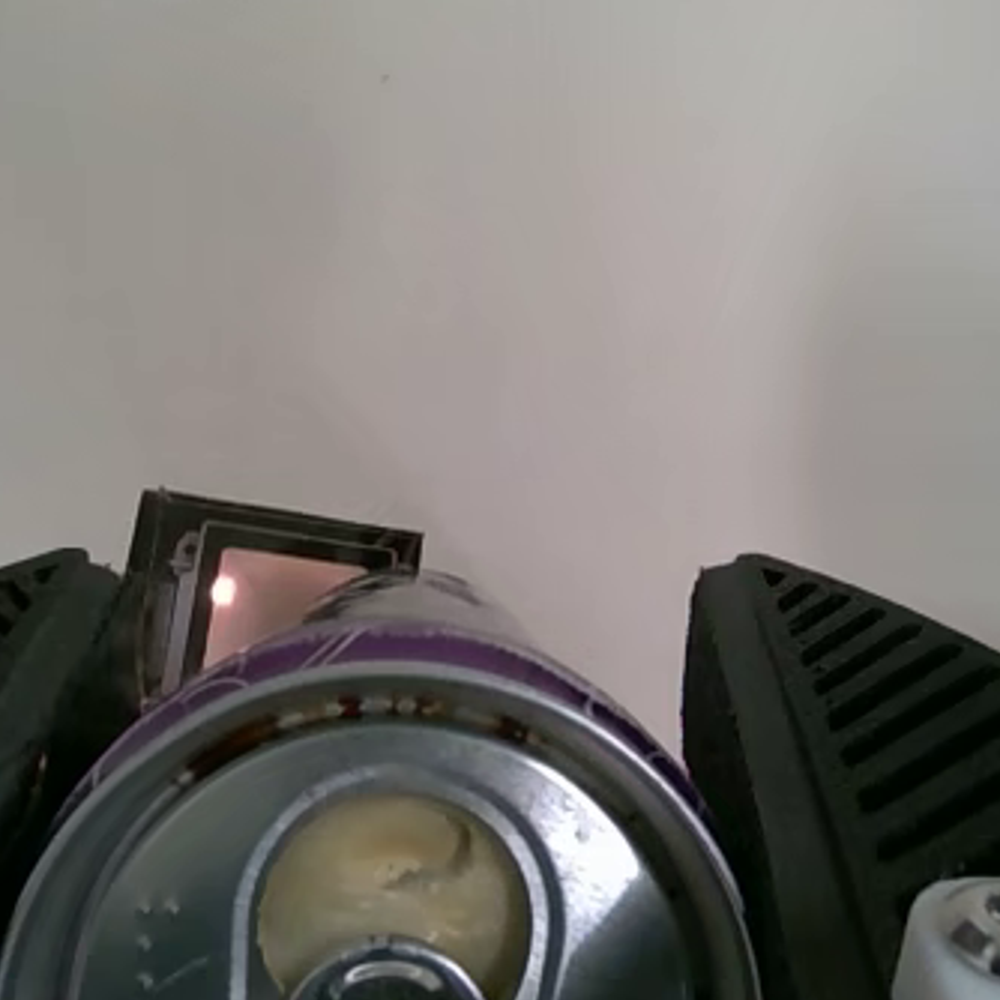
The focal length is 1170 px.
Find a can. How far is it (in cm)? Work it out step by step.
Location: (378, 935)
Opposite edges: (25, 895), (735, 895)
Size in pixels = 735 - 25 = 710 px
Physical size ≈ 5.4 cm
Depth = focal length × physical size / size in pixels = 1170 × 5.4 / 710 = 8.9 cm
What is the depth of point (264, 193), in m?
0.246
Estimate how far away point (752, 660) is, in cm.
10.7
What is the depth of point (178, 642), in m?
0.242
